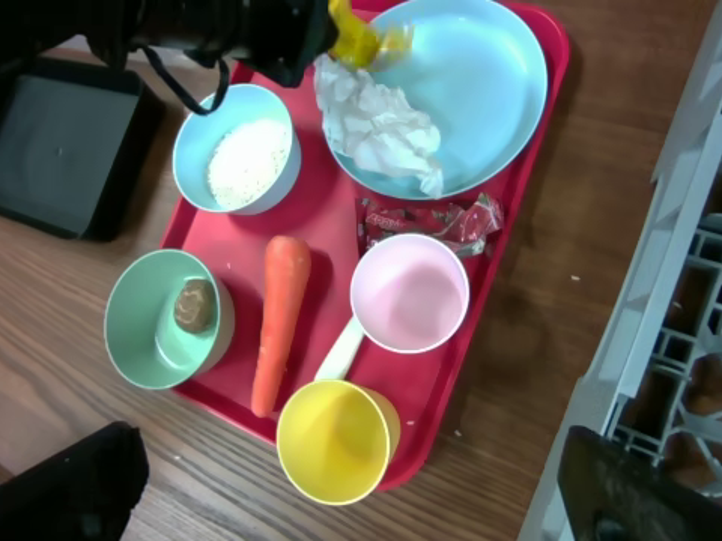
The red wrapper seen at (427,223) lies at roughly 38 cm from the camera.
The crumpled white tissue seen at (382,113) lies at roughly 39 cm from the camera.
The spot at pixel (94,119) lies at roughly 54 cm from the camera.
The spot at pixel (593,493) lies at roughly 8 cm from the camera.
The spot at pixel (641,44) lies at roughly 38 cm from the camera.
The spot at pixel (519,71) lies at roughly 40 cm from the camera.
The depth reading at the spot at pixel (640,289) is 29 cm.
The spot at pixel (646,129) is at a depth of 37 cm.
